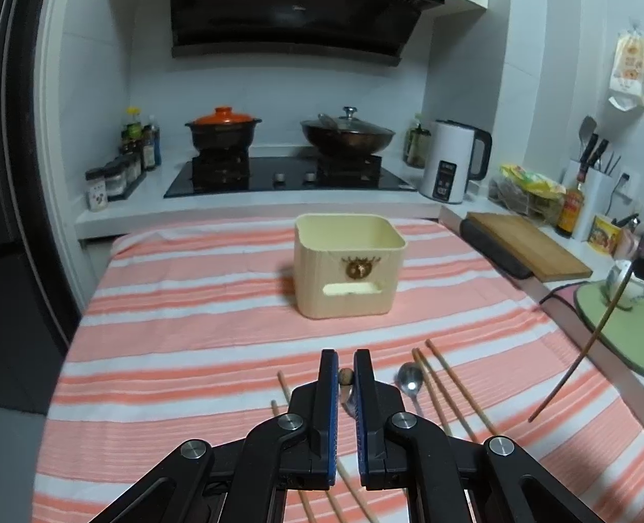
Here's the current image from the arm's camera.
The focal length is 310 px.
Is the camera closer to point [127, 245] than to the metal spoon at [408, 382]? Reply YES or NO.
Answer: NO
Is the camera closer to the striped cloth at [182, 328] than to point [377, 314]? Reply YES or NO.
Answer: YES
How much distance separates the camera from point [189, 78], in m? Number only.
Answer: 1.011
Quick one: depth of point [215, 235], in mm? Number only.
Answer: 694
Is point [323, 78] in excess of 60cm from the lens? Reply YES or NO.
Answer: YES
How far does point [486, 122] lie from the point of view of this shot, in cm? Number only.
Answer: 91.3
